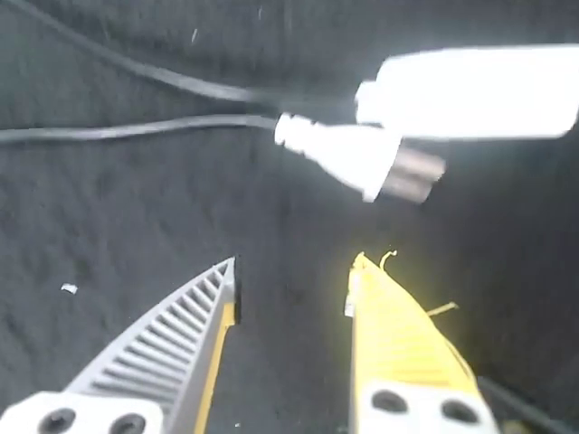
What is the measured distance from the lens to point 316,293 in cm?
14.2

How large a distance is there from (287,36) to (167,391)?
9.8 centimetres

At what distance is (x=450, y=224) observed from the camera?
0.134 metres

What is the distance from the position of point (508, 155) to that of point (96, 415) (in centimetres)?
12.8

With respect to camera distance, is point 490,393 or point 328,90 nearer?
point 328,90

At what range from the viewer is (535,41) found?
11.9cm

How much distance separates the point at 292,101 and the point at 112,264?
82mm

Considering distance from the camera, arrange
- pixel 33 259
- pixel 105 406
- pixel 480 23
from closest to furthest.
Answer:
pixel 105 406 < pixel 480 23 < pixel 33 259

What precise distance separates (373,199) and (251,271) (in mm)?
47

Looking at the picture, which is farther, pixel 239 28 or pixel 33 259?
pixel 33 259

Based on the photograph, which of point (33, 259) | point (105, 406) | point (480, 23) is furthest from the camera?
point (33, 259)

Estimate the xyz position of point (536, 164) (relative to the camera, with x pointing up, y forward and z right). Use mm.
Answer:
(15, 128, 80)

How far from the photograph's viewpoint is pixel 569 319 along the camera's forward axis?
0.142m

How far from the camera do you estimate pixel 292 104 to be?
125mm

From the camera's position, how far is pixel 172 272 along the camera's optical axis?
5.56 inches

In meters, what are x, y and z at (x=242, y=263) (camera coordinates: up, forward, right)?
(-0.018, 0.139, -0.012)

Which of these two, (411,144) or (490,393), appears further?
(490,393)

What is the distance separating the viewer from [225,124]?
0.127 m

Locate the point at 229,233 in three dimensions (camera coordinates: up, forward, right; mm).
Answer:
(-8, 137, -17)

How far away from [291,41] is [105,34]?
2.16 inches

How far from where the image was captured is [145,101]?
0.127 meters

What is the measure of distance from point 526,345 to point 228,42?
142mm

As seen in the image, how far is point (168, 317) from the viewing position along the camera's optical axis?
0.318 ft
